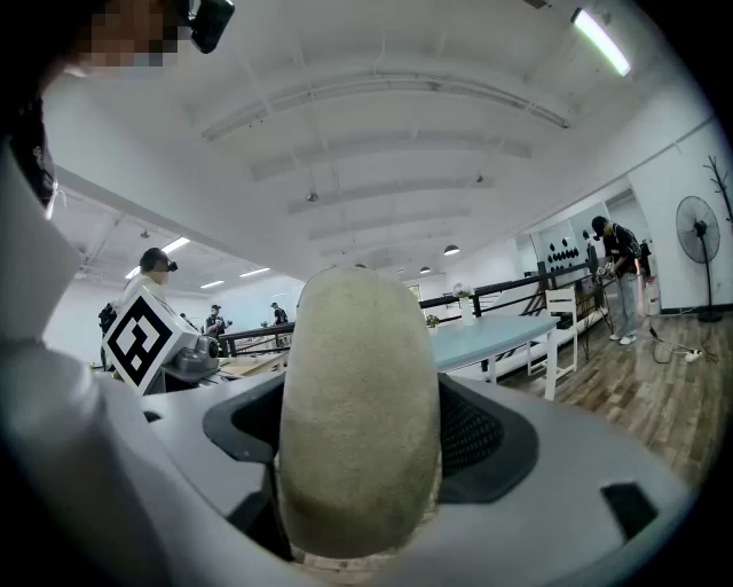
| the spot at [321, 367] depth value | 0.08 metres |
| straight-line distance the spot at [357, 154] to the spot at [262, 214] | 1.98 metres |
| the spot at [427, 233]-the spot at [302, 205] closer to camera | the spot at [302, 205] |
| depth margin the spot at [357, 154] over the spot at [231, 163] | 0.65 metres |
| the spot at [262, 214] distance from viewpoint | 2.75 metres |
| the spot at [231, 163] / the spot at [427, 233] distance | 5.55 metres |
